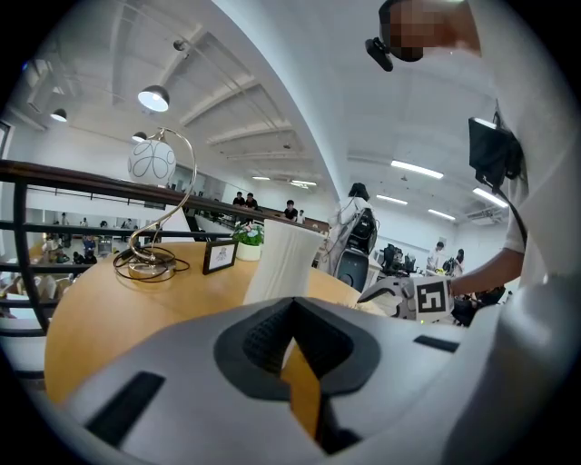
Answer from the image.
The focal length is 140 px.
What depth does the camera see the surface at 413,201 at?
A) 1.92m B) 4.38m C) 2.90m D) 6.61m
B
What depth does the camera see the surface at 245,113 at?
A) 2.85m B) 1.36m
A
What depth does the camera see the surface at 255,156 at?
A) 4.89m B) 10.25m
A
